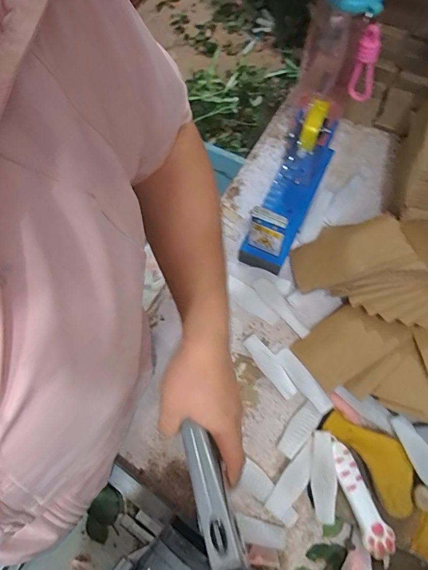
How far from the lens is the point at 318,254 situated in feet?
1.716

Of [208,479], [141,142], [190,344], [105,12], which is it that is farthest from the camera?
[190,344]

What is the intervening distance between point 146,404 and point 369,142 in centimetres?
50.9

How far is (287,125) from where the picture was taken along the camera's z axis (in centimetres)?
61.7

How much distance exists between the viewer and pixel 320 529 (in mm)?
423

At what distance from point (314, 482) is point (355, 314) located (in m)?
0.196

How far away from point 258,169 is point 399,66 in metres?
0.230

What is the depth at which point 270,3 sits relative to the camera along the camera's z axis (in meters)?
2.029

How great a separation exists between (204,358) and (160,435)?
177 millimetres

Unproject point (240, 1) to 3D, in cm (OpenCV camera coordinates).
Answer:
(13.6, -146.3, 202.3)

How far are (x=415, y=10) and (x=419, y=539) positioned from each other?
0.594 meters

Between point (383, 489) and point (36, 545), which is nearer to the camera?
point (36, 545)

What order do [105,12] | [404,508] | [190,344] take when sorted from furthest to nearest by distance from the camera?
[404,508] > [190,344] > [105,12]

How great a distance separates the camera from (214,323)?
0.345m

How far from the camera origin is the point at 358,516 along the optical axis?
0.404 m

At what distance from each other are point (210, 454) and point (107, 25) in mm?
300

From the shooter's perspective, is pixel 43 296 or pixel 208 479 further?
pixel 208 479

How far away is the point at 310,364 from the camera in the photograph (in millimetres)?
485

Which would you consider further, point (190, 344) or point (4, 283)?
point (190, 344)

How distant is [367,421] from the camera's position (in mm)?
447

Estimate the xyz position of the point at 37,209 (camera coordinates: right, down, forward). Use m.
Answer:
(-0.079, -0.034, 0.176)

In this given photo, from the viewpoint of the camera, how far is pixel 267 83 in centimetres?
184.5

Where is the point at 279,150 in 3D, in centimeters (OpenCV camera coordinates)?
(10.1, -20.8, 60.5)
